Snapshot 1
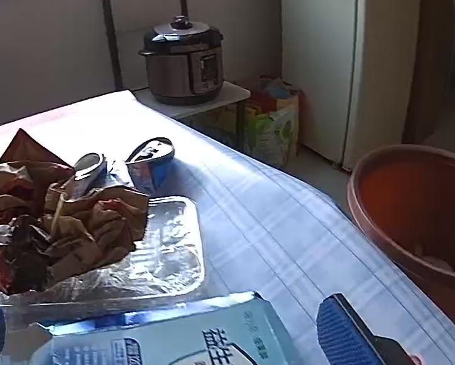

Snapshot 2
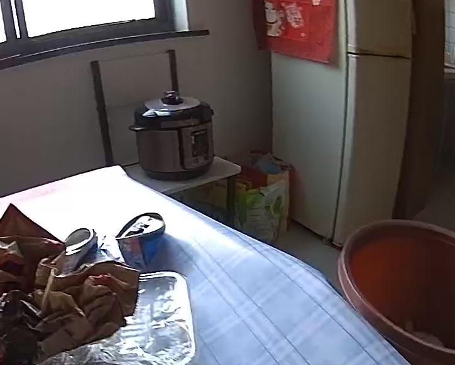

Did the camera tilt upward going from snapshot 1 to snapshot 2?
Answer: yes
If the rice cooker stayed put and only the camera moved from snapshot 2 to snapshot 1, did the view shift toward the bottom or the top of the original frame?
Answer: the bottom
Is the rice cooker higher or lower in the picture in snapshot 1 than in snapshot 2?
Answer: higher
